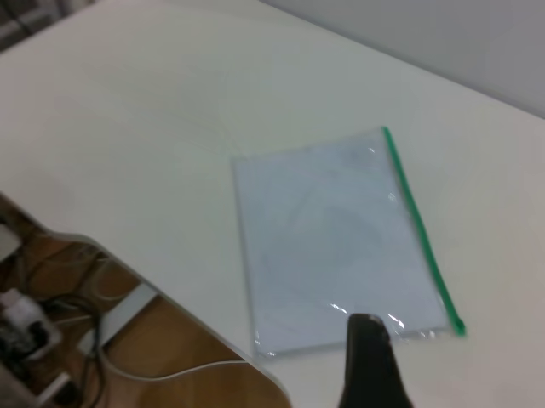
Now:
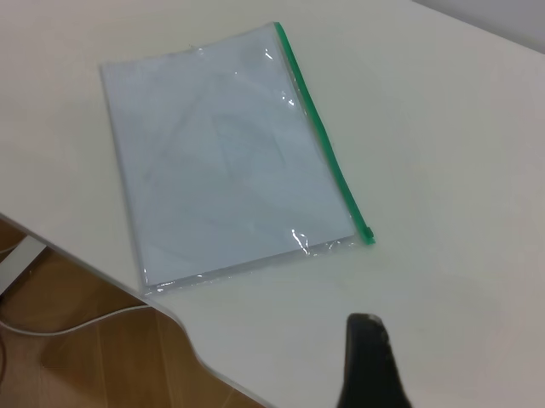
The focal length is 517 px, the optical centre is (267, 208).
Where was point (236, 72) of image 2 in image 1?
[345, 169]
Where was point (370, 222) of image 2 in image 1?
[463, 315]
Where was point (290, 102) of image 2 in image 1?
[393, 198]
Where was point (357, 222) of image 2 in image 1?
[450, 315]
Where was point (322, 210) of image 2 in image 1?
[417, 301]
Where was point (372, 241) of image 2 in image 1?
[464, 333]
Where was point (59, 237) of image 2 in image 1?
[190, 302]
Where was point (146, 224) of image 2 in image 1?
[261, 298]
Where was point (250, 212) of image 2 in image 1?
[351, 296]
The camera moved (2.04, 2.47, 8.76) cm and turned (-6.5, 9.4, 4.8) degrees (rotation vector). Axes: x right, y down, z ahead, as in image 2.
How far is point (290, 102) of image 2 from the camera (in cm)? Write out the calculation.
In image 1: (393, 198)
Lens distortion: small
Corrected for the turn = (393, 198) rotated by (6.5, -9.4, -4.8) degrees = (303, 133)
Parallax in y = 133 - 102 = 31 px
Pixels from centre = 133 - 208 = -75 px
Depth = (focal length * move down - pixels from centre * move ahead) / parallax = (517 * 2.47 - (-75) * 8.76) / 31 = (1276.99 - (-657)) / 31 = 1933.99 / 31 = 62.4 cm
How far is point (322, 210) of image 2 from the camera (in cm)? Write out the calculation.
In image 1: (417, 301)
Lens distortion: small
Corrected for the turn = (417, 301) rotated by (6.5, -9.4, -4.8) degrees = (332, 230)
Parallax in y = 230 - 210 = 20 px
Pixels from centre = 230 - 208 = 22 px
Depth = (focal length * move down - pixels from centre * move ahead) / parallax = (517 * 2.47 - 22 * 8.76) / 20 = (1276.99 - 192.72) / 20 = 1084.27 / 20 = 54.2 cm
